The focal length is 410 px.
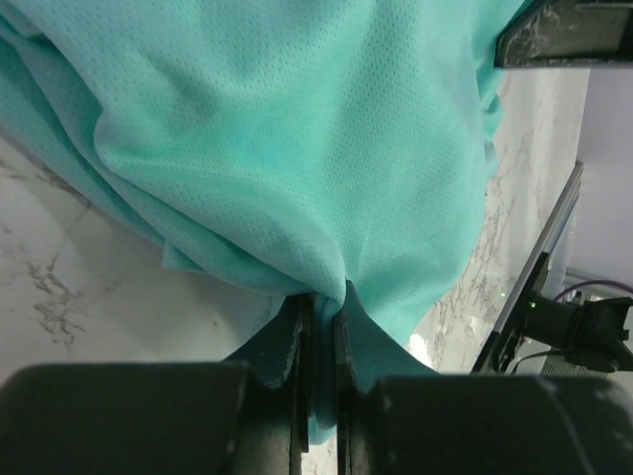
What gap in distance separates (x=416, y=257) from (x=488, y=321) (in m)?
0.347

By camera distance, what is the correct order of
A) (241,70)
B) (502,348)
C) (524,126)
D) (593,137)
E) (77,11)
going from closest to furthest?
(77,11) < (241,70) < (524,126) < (502,348) < (593,137)

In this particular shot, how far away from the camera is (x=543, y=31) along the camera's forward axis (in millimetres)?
168

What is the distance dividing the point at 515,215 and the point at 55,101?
435mm

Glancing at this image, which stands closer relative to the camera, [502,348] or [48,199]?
[48,199]

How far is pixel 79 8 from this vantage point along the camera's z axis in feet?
0.281

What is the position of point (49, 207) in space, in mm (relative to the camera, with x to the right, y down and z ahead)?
(-63, -7, 98)

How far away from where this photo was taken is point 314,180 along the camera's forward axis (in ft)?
0.458

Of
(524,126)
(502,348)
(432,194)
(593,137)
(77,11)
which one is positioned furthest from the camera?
(593,137)

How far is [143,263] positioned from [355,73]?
0.293 feet

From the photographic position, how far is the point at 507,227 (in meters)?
0.422

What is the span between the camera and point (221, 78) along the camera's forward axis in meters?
0.105

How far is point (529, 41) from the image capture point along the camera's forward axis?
169 millimetres

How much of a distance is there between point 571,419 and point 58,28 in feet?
0.349

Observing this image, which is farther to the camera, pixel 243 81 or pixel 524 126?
pixel 524 126

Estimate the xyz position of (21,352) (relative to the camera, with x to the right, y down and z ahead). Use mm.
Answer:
(-73, 28, 102)

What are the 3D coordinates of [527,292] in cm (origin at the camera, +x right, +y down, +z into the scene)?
(29.3, 7.6, 56.1)

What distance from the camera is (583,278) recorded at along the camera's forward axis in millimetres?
868

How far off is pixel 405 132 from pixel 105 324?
0.386ft

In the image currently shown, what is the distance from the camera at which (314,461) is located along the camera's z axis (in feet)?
0.768

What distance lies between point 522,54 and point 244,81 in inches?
5.11

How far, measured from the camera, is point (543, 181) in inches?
19.65

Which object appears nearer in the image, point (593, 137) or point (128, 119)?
point (128, 119)
